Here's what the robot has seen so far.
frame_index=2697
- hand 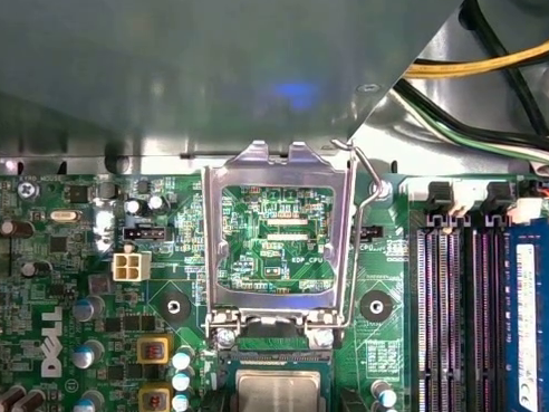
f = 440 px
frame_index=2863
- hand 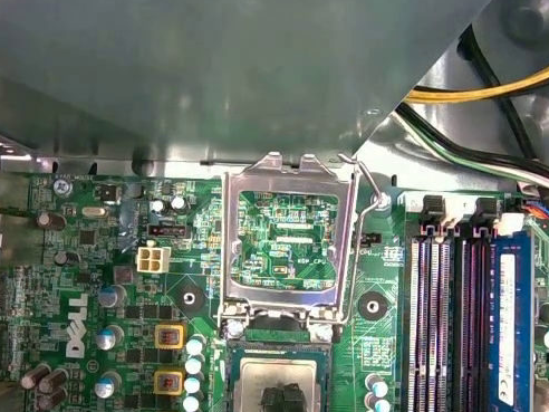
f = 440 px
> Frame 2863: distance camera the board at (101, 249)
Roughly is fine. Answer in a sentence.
The estimated depth of the board at (101, 249) from the camera is 0.18 m.
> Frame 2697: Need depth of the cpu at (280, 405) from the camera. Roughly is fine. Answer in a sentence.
The estimated depth of the cpu at (280, 405) from the camera is 0.15 m.
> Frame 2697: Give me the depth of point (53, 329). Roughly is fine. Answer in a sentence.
The camera is separated from point (53, 329) by 0.16 m.
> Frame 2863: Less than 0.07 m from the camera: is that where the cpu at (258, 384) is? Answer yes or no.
No.
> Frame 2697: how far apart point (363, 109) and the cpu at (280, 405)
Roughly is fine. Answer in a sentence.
The 3D distance between point (363, 109) and the cpu at (280, 405) comes to 0.11 m.
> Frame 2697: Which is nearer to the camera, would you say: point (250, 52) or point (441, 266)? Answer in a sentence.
Looking at point (250, 52) and point (441, 266), what sits nearer the lens is point (250, 52).
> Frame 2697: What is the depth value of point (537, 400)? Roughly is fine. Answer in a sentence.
Measured from the camera, point (537, 400) is 0.14 m away.
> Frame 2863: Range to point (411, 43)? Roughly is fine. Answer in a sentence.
Point (411, 43) is at a depth of 0.08 m.
